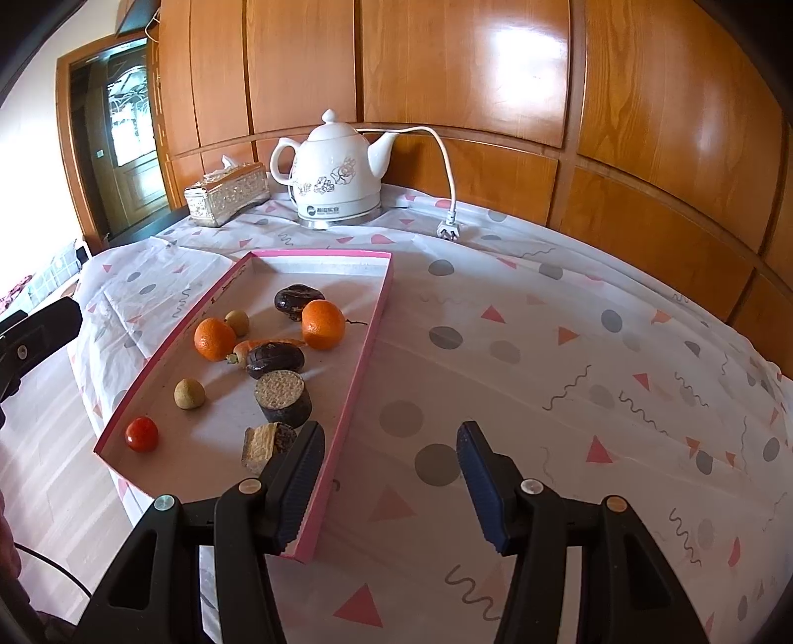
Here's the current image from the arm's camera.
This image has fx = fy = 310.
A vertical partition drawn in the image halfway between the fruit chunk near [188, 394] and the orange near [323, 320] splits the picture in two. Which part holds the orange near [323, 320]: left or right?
Right.
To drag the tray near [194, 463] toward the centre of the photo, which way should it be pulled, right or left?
Right.
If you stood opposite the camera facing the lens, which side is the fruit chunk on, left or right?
Right.
